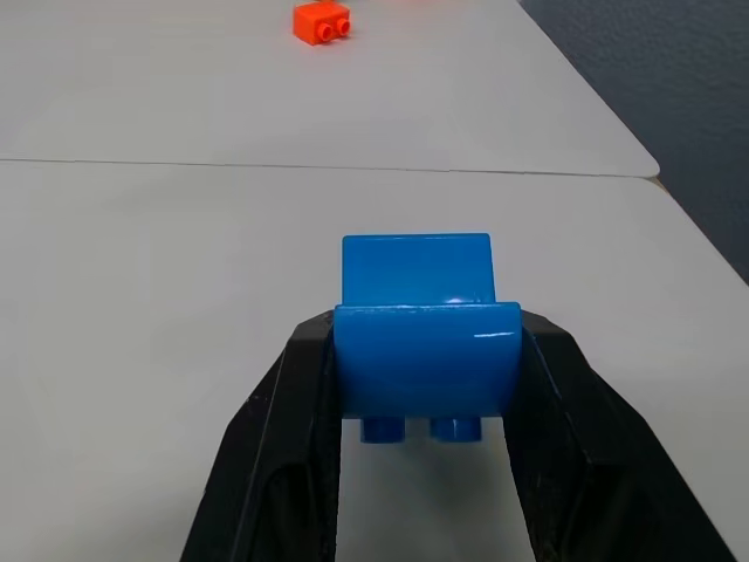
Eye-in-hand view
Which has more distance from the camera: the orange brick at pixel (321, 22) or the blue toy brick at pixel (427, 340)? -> orange brick
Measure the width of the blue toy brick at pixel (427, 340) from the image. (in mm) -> 31
